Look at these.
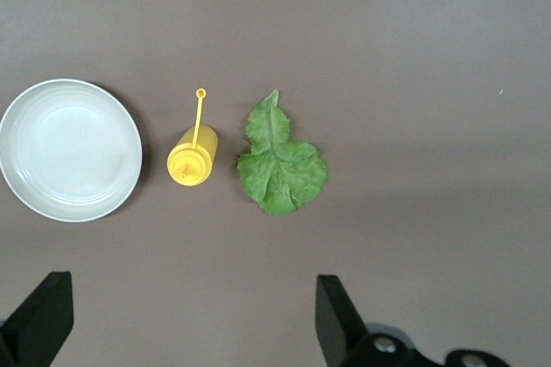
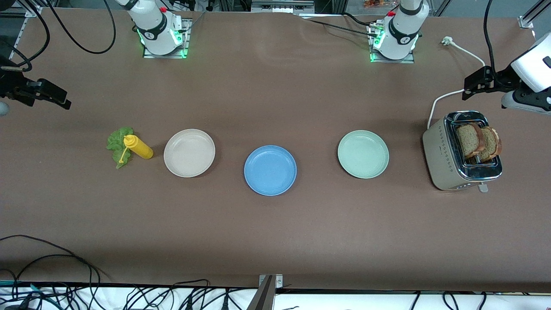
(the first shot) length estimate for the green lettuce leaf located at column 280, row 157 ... 0.142 m
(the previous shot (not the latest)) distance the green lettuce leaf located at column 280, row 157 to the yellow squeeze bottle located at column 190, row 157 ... 0.177 m
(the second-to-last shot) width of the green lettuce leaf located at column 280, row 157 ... 0.094 m
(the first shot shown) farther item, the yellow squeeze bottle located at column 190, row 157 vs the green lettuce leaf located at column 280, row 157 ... the green lettuce leaf
